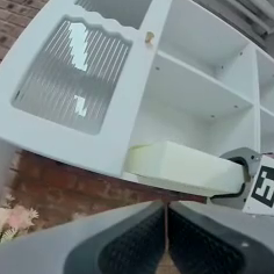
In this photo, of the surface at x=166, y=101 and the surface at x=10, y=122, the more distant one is the surface at x=166, y=101.
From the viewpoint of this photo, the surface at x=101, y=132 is 13 in away.
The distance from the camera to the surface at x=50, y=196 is 23 in.
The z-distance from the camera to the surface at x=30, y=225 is 17 in.
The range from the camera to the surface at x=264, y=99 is 31 in.
